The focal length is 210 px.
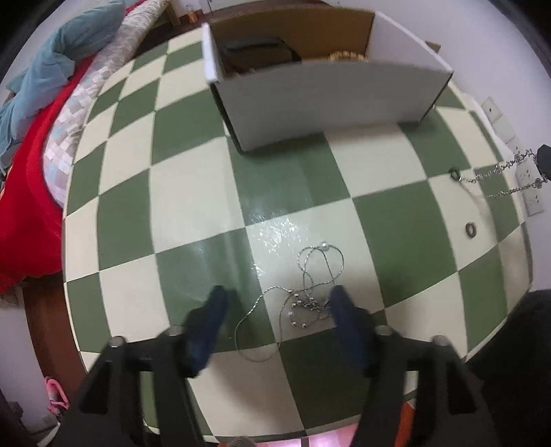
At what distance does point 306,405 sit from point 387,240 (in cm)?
13.5

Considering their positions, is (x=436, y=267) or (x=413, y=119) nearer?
(x=436, y=267)

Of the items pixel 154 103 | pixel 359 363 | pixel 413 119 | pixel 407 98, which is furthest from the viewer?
pixel 154 103

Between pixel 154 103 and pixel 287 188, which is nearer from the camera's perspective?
pixel 287 188

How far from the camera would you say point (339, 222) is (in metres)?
0.140

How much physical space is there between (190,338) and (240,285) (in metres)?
0.065

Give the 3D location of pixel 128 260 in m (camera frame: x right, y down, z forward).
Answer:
(-0.125, 0.023, 0.146)

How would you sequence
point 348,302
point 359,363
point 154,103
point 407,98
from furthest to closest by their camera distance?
point 154,103, point 407,98, point 348,302, point 359,363

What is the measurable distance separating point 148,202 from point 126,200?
1.19 inches

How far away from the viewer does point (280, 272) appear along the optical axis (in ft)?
0.447

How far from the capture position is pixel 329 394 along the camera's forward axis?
115mm

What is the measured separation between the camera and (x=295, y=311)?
5.14 inches

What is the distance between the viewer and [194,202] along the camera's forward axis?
151mm

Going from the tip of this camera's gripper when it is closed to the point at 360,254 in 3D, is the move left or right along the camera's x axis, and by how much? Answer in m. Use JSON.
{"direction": "right", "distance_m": 0.057}

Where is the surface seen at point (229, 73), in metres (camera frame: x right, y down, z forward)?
(-0.041, -0.138, 0.140)

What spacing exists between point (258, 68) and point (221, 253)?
0.543 feet

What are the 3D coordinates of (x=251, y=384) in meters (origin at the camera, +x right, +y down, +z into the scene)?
(-0.018, 0.108, 0.121)

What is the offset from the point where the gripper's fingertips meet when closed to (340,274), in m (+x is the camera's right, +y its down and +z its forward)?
(0.042, -0.008, 0.003)

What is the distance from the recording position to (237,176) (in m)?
0.152

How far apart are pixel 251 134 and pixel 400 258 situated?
0.138m

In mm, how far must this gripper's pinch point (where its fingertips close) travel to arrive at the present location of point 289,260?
20

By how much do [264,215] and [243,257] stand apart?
32mm

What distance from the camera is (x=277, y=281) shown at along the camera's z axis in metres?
0.135

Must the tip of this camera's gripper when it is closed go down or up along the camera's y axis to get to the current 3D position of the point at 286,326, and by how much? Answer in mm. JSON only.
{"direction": "down", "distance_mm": 26}

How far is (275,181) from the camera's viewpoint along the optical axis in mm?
149

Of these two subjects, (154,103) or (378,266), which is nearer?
(378,266)

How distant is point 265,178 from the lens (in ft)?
0.492
